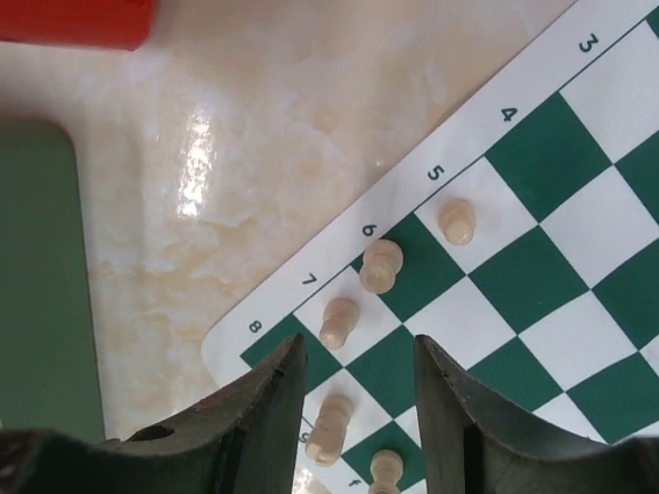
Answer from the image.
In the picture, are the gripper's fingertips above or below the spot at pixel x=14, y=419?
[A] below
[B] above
[B]
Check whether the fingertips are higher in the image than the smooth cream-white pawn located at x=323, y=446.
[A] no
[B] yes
[B]
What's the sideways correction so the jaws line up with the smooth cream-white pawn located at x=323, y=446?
0.7 inches left
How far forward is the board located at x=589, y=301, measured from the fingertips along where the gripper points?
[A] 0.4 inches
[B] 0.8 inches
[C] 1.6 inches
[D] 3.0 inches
[C]
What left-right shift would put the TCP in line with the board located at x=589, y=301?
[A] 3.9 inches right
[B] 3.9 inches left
[A]
